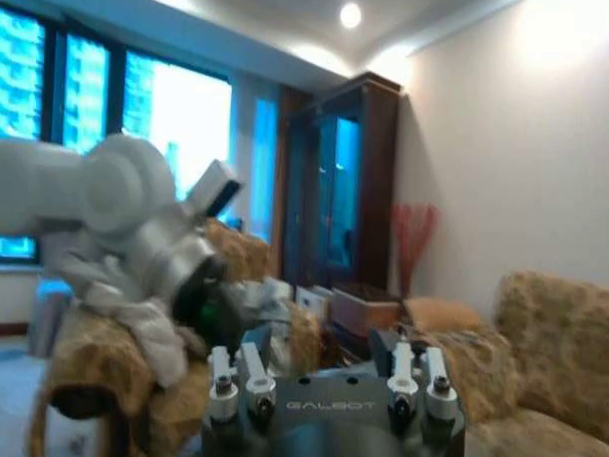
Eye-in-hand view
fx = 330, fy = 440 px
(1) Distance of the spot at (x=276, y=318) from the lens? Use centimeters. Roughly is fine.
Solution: 168 centimeters
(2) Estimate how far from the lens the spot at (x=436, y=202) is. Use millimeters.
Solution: 2687 millimeters
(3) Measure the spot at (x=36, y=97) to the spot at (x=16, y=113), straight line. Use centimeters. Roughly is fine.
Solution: 21 centimeters
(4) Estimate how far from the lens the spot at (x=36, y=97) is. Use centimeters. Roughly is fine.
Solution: 321 centimeters
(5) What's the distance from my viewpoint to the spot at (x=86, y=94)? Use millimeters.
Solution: 3425 millimeters
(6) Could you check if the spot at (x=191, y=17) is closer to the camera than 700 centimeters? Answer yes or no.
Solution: Yes
